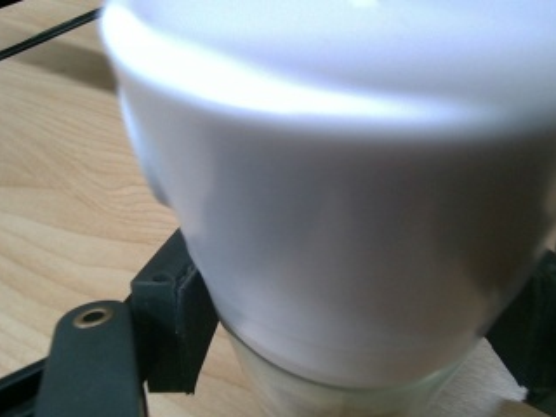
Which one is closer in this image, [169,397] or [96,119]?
[169,397]

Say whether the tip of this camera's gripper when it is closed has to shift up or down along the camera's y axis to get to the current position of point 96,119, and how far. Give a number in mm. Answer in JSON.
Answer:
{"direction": "up", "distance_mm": 66}

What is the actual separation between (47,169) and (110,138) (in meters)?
0.04

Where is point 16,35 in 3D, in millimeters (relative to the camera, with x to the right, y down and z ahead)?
(-250, -166, 380)

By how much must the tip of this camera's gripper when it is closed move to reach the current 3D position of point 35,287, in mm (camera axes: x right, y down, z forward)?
(-121, 28, 58)

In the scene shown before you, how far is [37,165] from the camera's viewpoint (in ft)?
0.76

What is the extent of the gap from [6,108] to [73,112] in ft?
0.17

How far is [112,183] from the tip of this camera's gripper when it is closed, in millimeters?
149

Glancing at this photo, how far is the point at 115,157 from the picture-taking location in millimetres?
229

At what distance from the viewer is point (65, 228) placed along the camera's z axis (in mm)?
192

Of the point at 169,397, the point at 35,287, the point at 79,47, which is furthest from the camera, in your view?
the point at 79,47

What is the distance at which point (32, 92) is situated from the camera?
294 millimetres

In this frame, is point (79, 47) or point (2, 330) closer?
point (2, 330)

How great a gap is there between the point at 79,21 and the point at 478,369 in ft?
1.48

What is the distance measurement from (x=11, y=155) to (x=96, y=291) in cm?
13.2

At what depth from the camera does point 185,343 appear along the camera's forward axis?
2.72 inches

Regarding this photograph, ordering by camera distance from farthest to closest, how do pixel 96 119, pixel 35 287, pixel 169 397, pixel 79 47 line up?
pixel 79 47, pixel 96 119, pixel 35 287, pixel 169 397

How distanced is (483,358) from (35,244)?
0.20 metres

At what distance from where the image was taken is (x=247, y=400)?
5.02 inches

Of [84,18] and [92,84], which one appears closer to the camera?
[92,84]

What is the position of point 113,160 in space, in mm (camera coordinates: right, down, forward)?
(-95, -28, 226)

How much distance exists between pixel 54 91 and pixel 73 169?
0.351 ft

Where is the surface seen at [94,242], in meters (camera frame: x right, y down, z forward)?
(-0.086, 0.016, 0.184)

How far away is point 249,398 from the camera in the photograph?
0.13 meters

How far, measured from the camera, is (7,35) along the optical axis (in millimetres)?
382

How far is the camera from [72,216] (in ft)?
0.65
